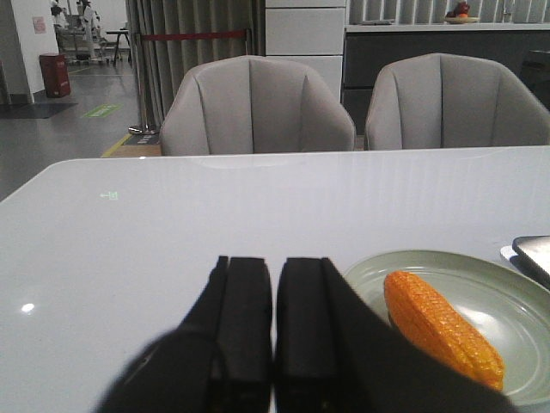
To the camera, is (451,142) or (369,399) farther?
(451,142)

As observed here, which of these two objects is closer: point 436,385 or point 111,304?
point 436,385

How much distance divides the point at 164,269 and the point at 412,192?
405 mm

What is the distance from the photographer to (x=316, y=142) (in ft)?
3.56

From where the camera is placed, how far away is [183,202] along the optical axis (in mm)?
648

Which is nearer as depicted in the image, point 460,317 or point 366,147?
point 460,317

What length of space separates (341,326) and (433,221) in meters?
0.54

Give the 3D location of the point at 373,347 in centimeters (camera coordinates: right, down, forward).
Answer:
(1.7, 2.8, 7.4)

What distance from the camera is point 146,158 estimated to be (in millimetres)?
837

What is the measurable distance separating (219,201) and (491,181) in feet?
1.50

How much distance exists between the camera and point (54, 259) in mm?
499

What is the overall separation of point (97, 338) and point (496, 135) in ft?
3.57

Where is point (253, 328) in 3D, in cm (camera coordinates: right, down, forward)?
(-0.5, 2.8, 8.5)

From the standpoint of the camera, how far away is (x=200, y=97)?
1063mm

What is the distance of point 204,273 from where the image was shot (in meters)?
0.47

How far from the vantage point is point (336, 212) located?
61.1cm

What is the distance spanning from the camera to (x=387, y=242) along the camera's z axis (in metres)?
0.53

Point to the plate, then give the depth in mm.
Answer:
(507, 301), 398 mm
